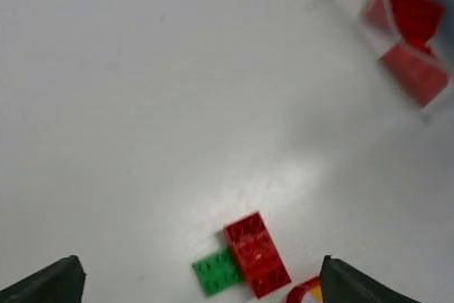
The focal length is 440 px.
To pick up the green brick seen at (219,273), how wide is it across? Tell me briefly.
roughly 1.3 inches
What is the maximum extent of the red lego brick seen at (421,79)? Tell me briefly.
About 2.4 inches.
Determine the distance from the red lego brick seen at (421,79) to the green brick seen at (219,273). Tell me briefly.
10.1 inches
